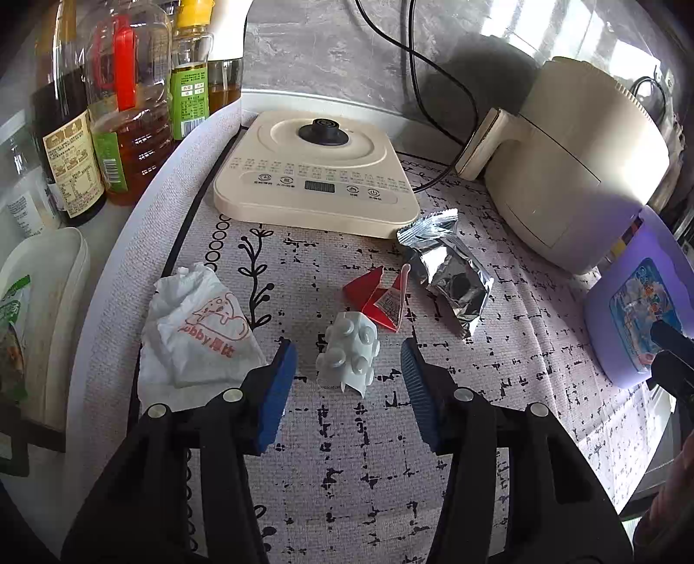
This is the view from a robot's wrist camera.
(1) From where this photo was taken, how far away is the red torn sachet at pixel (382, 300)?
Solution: approx. 7.2 inches
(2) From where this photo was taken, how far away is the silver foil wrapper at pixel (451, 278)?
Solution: approx. 7.2 inches
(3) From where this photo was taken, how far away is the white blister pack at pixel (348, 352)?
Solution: approx. 5.1 inches
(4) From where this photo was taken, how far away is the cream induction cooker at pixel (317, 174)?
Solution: approx. 8.5 inches
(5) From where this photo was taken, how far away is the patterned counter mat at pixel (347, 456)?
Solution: approx. 4.6 inches
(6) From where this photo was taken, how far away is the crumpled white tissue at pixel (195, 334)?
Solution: approx. 4.7 inches
